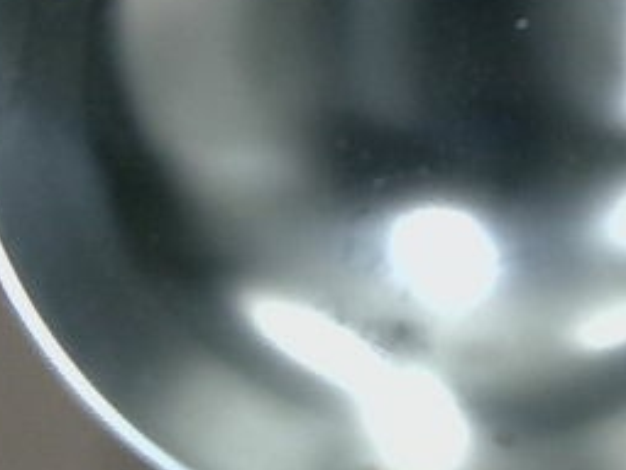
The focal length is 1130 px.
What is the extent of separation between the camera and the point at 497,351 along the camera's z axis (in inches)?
5.14

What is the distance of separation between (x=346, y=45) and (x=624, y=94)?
35 millimetres

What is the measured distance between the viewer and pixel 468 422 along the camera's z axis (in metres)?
0.126

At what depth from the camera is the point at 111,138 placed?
138 mm

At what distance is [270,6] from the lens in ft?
0.462

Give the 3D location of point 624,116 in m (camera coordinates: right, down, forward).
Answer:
(0.038, -0.015, 0.137)

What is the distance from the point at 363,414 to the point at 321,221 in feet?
0.080

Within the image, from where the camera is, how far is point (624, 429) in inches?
4.93

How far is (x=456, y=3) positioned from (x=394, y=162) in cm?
2.2

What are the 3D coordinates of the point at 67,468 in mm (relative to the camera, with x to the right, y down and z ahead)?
(-49, 46, 231)

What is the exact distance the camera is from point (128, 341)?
0.424 feet

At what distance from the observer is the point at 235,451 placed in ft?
0.407

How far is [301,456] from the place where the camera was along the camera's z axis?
12.4 centimetres

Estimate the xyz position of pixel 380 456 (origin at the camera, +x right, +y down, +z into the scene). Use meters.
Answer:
(0.007, 0.024, 0.124)

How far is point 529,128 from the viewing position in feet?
0.452
